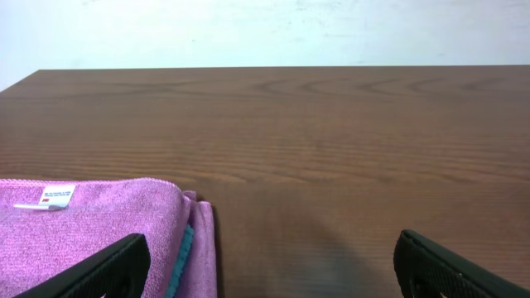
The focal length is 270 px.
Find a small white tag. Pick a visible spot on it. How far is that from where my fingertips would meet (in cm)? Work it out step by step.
Where the fingertips would meet: at (264, 244), depth ≈ 9.5 cm
Small white tag: at (55, 197), depth ≈ 20.0 cm
Ahead = object depth - fingertip depth = 20.0 - 9.5 = 10.5 cm
Right of the fingertips ≈ -15.7 cm
Down from the fingertips ≈ 0.2 cm
Total distance = √(ahead² + right² + down²) = √(10.5² + (-15.7)² + 0.2²) = 18.9 cm
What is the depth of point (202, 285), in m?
0.207
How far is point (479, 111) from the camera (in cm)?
43.9
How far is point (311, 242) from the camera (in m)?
0.261
